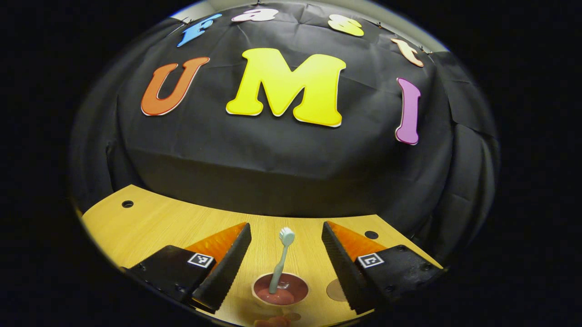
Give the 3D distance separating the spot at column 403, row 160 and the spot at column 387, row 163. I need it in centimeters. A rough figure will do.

11 cm.

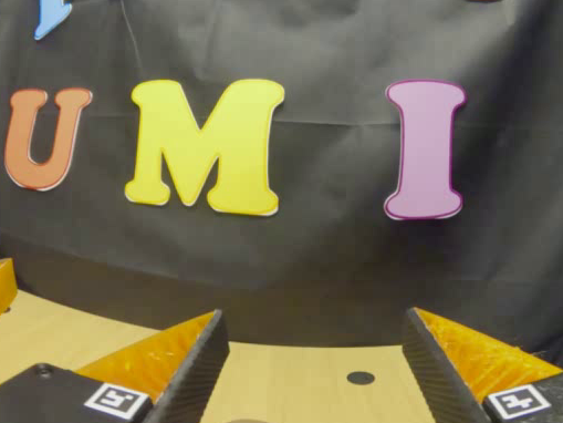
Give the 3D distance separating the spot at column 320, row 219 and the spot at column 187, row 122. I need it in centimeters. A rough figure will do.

36 cm.

